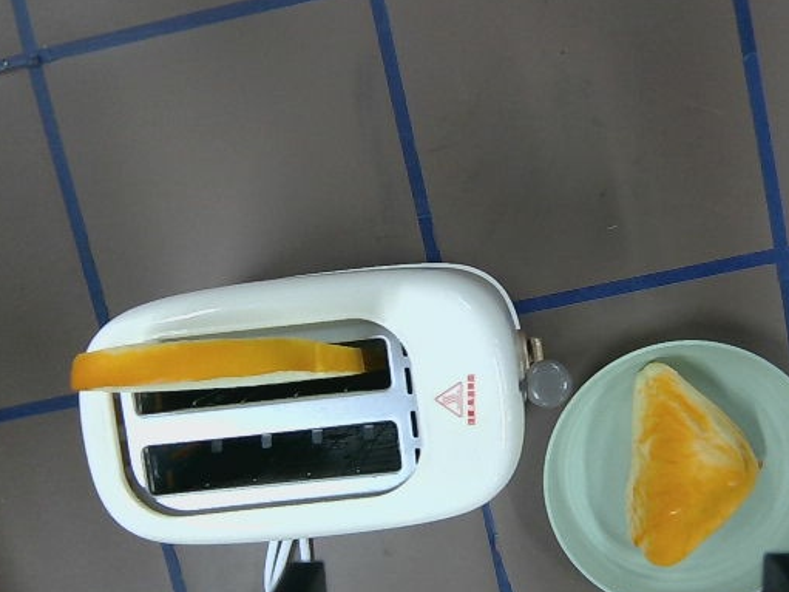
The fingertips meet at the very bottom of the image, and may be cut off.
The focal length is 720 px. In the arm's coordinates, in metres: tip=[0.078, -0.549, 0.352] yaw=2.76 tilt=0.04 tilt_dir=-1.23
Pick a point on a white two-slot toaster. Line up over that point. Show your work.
White two-slot toaster: at (409, 442)
Spot straight below the gripper: (522, 395)
Gap right in the picture: about -0.057 m
Gap up in the picture: about -0.022 m
Picture right, in the arm's axes = (cos(yaw), sin(yaw)) = (cos(2.76), sin(2.76)) = (-0.928, 0.372)
Picture up, in the arm's axes = (-sin(yaw), cos(yaw)) = (-0.372, -0.928)
Move = gap right * picture right + gap up * picture up = -0.057 * (-0.928, 0.372) + (-0.022) * (-0.372, -0.928) = (0.061, -0.001) m
New position = tip + move = (0.078, -0.549) + (0.061, -0.001) = (0.139, -0.550) m
Distance to move = sqrt(0.061^2 + (-0.001)^2) = 0.061 m
Already lined up (within 0.02 m)? 0.061 >= 0.02, so no
